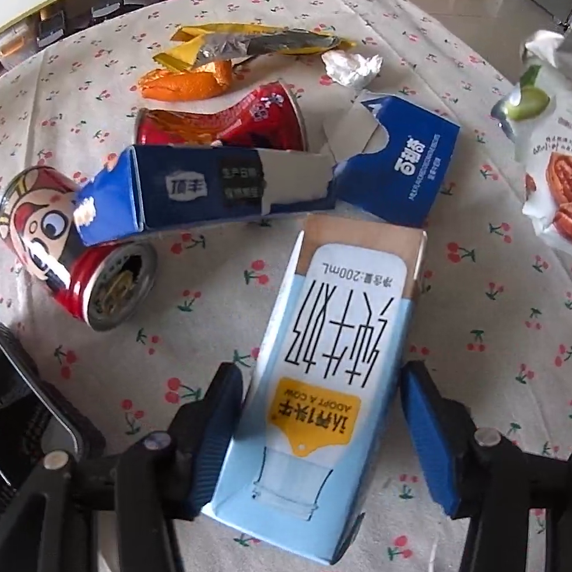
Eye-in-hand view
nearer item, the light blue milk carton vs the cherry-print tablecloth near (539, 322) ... the light blue milk carton
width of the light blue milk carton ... 4.3 cm
